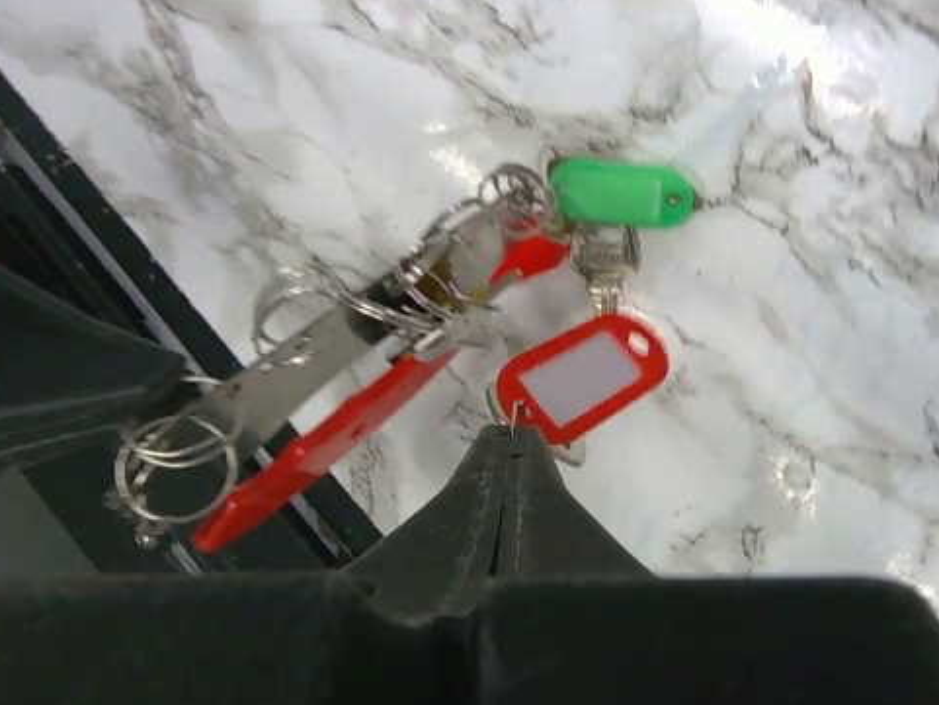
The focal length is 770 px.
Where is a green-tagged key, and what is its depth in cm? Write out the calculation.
Location: (598, 190)
Opposite edges: (552, 188), (694, 199)
Apparent size = sqrt((694 - 552)**2 + (199 - 188)**2) = 142 px
Real size ~ 4.8 cm
Distance = focal length * real size / apparent size = 770 * 4.8 / 142 = 26.0 cm
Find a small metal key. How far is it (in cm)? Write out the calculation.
Location: (606, 254)
Opposite edges: (578, 271), (635, 271)
Apparent size = 635 - 578 = 57 px
Real size ~ 2.1 cm
Distance = focal length * real size / apparent size = 770 * 2.1 / 57 = 28.4 cm
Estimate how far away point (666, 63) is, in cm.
25.6
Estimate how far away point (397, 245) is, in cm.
30.9
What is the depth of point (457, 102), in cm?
28.9
